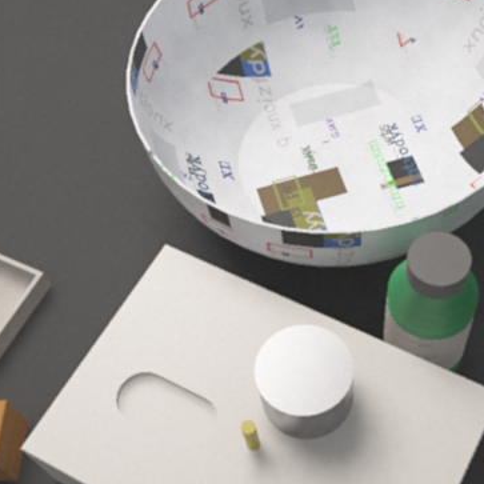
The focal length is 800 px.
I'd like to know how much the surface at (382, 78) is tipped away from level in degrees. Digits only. 35
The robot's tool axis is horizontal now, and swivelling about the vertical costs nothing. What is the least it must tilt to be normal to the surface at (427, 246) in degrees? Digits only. 90
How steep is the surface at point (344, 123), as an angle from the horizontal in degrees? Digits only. 0
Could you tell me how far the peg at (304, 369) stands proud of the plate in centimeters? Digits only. 3
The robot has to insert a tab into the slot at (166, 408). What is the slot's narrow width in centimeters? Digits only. 3
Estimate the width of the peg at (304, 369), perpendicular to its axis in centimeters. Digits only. 5
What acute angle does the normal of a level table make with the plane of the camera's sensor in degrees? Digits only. 56
